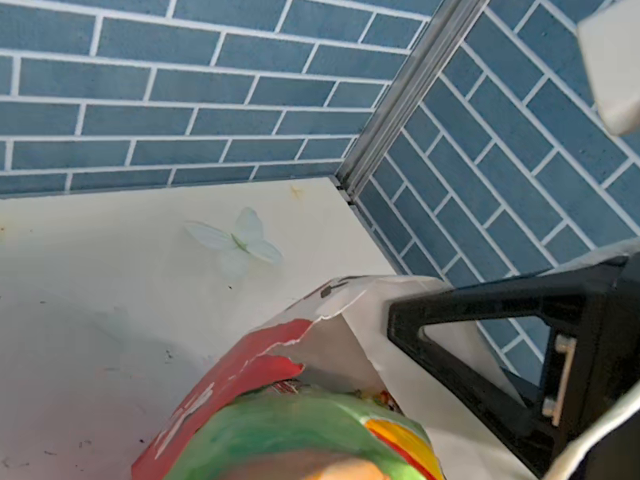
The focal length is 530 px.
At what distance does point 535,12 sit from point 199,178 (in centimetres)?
41.3

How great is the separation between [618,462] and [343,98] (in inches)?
24.42

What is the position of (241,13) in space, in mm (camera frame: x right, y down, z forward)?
(-80, -197, 535)

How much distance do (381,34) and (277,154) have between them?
0.587 feet

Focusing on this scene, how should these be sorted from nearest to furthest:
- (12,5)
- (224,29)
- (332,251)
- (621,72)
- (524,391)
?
(621,72) < (524,391) < (12,5) < (224,29) < (332,251)

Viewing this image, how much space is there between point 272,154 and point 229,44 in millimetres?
183

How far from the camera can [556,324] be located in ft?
0.560

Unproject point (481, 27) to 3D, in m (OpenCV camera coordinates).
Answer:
(0.184, -0.228, 0.702)

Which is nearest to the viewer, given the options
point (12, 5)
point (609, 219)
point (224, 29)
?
point (12, 5)

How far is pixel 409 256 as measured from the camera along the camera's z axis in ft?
2.582

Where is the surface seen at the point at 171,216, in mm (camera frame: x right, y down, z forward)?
(-166, -21, 578)

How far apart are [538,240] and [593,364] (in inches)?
21.00

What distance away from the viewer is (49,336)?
0.416 m

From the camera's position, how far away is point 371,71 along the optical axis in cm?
71.4

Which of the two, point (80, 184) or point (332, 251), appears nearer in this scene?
point (80, 184)

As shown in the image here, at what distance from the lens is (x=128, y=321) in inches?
18.31

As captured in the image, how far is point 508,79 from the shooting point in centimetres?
68.1

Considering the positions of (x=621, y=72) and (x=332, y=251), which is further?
(x=332, y=251)

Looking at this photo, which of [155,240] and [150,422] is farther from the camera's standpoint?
[155,240]

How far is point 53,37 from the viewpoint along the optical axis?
1.430 ft

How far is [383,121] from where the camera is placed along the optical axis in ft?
2.553

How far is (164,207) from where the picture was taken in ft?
1.902

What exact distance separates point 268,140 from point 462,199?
259 mm
